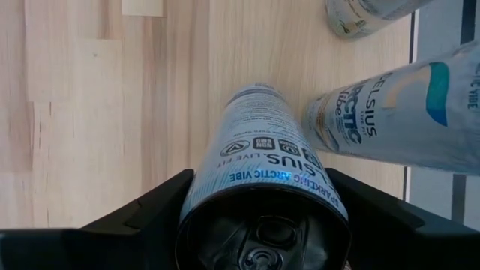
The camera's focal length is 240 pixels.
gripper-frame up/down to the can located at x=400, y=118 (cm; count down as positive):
-2.5
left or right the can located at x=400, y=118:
right
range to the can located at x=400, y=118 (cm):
10.9
